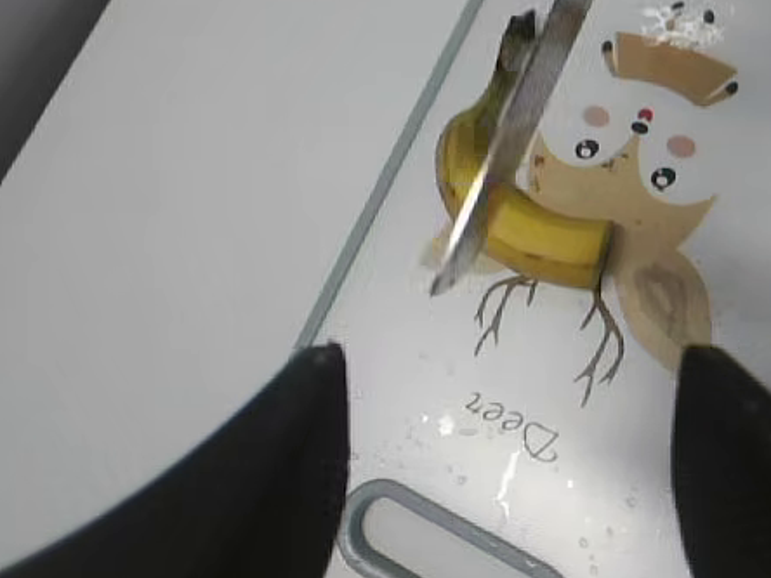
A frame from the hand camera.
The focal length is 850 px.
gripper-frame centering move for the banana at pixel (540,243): 1.8 cm to the right / 8.1 cm down
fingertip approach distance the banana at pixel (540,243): 23.3 cm
